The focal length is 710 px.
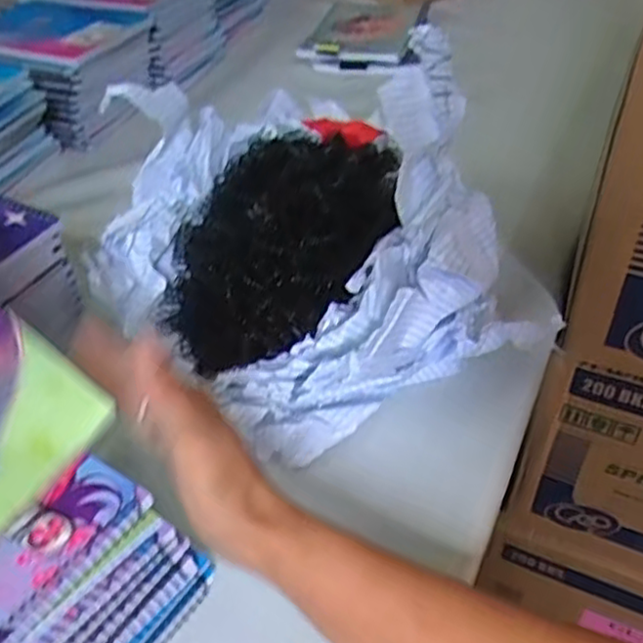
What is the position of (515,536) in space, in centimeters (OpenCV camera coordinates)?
(23.0, 25.6, 84.0)

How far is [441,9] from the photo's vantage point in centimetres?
113.2

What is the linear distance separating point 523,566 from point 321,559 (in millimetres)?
628

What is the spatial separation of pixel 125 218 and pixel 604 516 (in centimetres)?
58.0

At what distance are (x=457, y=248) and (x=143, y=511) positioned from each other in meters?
0.265

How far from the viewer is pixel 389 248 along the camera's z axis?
0.486 metres

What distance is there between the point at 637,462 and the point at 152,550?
51.9cm

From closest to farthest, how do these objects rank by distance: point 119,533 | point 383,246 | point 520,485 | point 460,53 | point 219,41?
point 119,533, point 383,246, point 520,485, point 219,41, point 460,53

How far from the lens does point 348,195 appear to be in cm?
50.4

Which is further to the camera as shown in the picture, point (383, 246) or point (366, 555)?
point (383, 246)

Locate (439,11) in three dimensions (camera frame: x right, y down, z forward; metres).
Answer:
(0.188, -0.496, 1.133)

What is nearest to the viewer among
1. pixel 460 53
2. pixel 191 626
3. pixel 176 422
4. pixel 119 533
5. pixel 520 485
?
pixel 176 422

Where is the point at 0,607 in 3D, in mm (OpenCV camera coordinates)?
(-146, 130, 320)

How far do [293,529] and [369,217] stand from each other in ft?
0.842

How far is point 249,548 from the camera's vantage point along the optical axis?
0.318 metres

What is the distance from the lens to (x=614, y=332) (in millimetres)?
583

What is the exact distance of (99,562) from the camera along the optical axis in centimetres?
34.2

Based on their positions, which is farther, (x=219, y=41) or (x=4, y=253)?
(x=219, y=41)

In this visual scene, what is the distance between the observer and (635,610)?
814mm

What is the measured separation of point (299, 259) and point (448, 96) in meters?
0.148

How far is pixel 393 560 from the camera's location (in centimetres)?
33.2

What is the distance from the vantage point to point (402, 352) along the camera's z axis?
0.485m

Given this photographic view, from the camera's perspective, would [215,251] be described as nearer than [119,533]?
No
